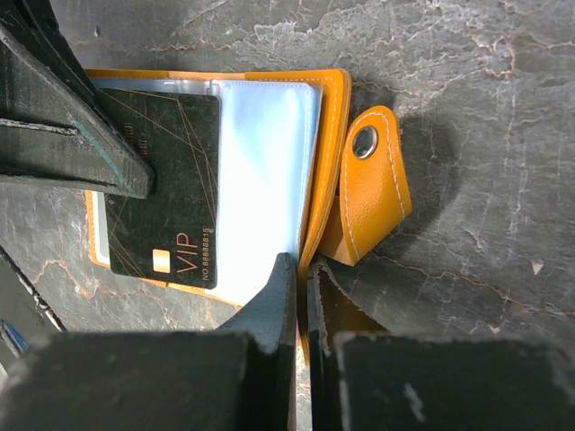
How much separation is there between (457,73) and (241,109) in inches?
3.12

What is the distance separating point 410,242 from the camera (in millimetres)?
129

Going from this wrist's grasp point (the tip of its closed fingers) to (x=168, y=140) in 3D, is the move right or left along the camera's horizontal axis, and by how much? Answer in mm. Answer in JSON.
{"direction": "left", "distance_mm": 57}

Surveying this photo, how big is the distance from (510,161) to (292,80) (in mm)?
78

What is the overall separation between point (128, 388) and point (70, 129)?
0.158 metres

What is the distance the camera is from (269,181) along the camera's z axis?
0.483 feet

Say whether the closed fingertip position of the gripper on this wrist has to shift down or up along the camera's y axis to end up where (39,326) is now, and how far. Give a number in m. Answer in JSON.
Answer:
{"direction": "down", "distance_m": 0.075}

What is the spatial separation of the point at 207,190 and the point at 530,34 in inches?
4.95

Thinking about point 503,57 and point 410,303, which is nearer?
point 503,57

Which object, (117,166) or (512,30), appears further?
(117,166)

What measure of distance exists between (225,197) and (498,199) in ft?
0.337

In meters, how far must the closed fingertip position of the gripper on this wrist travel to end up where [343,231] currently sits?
0.029

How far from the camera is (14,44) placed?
0.478ft

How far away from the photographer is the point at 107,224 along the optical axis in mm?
189

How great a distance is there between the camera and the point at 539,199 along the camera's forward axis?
0.105m

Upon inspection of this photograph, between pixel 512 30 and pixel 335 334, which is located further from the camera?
pixel 512 30

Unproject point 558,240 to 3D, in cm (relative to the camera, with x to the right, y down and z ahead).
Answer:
(7.6, 0.7, 10.4)

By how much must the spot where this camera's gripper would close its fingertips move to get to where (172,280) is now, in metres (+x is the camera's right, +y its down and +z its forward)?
(-0.060, 0.013, 0.034)

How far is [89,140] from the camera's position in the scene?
164mm

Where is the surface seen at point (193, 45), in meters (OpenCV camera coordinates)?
(-0.042, -0.077, 0.177)

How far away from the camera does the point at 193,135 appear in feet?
0.538

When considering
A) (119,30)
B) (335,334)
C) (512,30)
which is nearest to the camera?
(335,334)

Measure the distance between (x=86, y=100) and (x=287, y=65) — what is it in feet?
0.273

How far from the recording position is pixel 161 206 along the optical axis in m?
0.176

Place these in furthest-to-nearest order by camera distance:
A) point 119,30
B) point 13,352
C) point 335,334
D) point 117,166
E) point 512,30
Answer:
point 13,352 > point 119,30 > point 117,166 > point 512,30 > point 335,334

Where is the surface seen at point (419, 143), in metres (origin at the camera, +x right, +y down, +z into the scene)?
(0.042, -0.023, 0.123)

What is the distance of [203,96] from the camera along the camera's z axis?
16.0cm
